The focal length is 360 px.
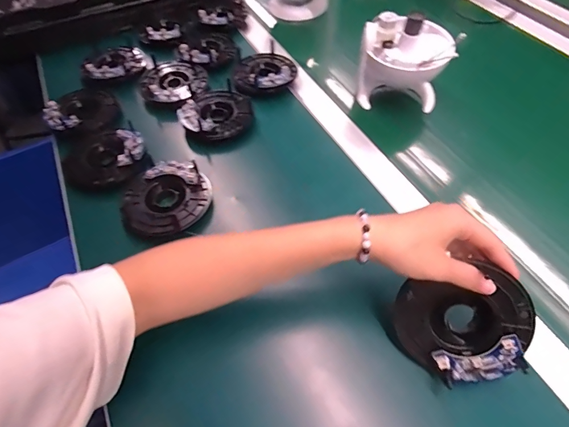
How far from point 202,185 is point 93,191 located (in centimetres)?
14.1

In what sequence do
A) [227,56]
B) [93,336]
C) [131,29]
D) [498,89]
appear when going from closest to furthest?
[93,336] < [227,56] < [131,29] < [498,89]

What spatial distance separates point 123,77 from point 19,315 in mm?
448

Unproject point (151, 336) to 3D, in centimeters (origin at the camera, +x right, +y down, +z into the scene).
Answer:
(-13.7, 12.6, 36.6)

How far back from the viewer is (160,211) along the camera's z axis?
412 millimetres

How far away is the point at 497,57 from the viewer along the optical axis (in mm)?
938

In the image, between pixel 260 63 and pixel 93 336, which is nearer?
pixel 93 336

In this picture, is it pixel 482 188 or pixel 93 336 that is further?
pixel 482 188

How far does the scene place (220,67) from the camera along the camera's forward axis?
569 mm

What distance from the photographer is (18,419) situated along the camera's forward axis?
0.20 meters

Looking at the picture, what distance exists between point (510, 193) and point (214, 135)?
92.8 cm

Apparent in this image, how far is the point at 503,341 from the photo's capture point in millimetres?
285

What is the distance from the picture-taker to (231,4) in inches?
28.39

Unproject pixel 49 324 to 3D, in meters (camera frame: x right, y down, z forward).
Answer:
(-0.148, 0.070, 0.222)

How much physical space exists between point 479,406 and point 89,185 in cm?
47.3

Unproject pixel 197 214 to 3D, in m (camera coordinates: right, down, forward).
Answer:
(-0.101, 0.001, 0.410)

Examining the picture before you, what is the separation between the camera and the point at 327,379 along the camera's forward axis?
0.32m

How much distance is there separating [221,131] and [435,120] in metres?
0.82

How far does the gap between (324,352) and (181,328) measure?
5.81 inches

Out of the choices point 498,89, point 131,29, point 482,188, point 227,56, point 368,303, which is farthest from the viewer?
point 482,188

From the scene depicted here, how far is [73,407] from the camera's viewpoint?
9.31 inches

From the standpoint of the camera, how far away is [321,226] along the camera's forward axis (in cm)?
28.0

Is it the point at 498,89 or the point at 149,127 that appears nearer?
the point at 149,127
